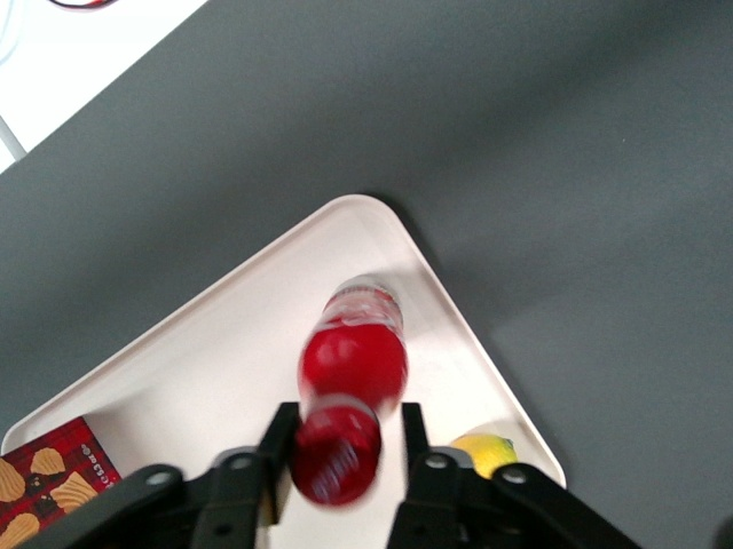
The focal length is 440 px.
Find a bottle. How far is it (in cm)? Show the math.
Position in the image: (352, 361)
Opposite edges: (300, 393), (399, 400)
Size in the image = √((399 - 300)² + (400 - 393)²) = 99 px
True size ≈ 3.8 cm
Distance = focal length × true size / size in the image = 440 × 3.8 / 99 = 16.9 cm
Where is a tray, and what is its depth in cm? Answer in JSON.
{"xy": [228, 344], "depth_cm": 32.3}
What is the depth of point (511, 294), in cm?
29.7
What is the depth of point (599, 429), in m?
0.299
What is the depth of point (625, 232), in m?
0.285
